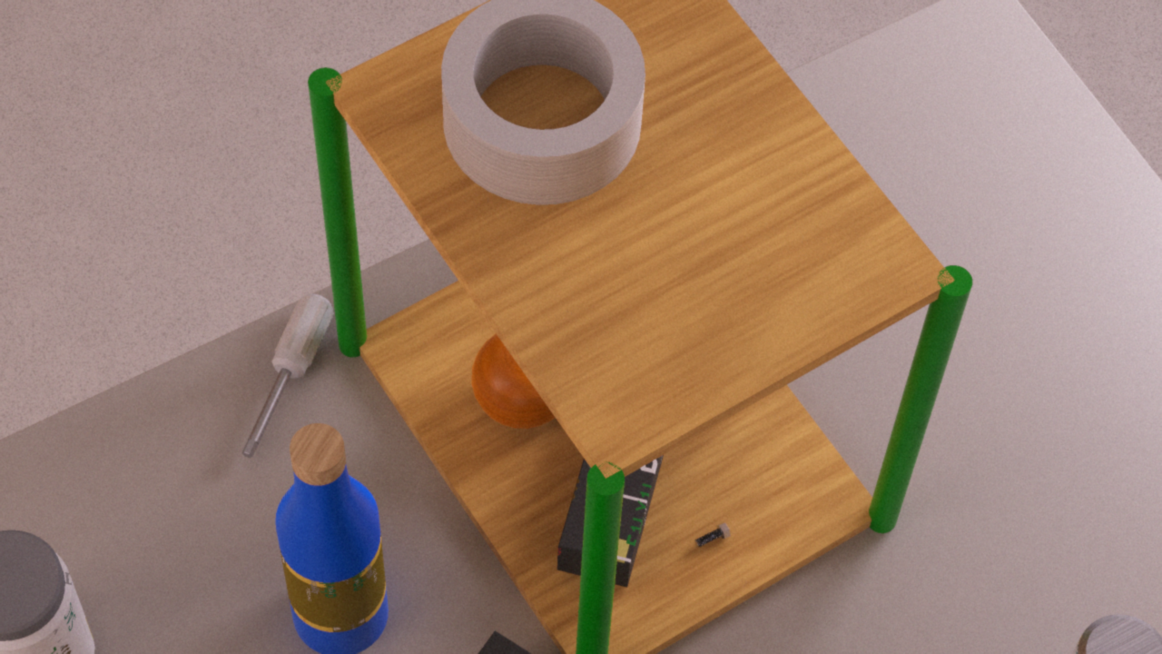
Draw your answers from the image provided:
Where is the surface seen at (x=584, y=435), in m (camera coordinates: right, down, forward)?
(0.002, 0.056, 1.317)

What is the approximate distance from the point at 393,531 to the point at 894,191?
1.404 ft

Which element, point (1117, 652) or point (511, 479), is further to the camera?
point (511, 479)

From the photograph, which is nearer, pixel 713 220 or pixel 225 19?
pixel 713 220

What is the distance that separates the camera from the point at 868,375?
168.6 cm

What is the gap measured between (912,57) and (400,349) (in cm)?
43.5

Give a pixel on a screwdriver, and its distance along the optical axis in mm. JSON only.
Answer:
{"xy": [293, 355], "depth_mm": 1656}

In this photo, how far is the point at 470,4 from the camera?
9.804ft

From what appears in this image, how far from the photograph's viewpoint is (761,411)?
1658 millimetres

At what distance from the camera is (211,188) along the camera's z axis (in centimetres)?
285.4

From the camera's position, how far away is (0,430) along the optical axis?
8.856 ft

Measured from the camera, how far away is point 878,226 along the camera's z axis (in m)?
1.38

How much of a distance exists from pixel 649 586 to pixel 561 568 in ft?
0.19

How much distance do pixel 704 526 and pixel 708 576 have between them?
0.114 feet

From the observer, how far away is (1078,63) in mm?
2971

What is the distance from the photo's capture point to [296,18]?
9.751ft

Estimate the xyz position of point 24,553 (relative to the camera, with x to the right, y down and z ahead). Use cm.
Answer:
(-32.4, 13.2, 147.6)

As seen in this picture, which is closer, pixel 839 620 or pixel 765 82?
pixel 765 82

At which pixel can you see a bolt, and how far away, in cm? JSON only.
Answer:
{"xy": [713, 535], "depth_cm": 160.6}
